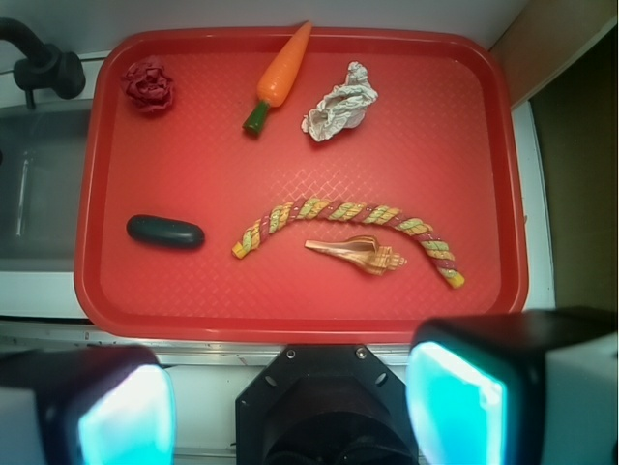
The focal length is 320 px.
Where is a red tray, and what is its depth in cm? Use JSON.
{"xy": [301, 324], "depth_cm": 25.7}
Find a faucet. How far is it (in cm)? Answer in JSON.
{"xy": [39, 62], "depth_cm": 24.2}
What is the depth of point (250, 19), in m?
0.277
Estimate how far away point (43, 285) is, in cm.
27.0
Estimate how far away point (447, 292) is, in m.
0.264
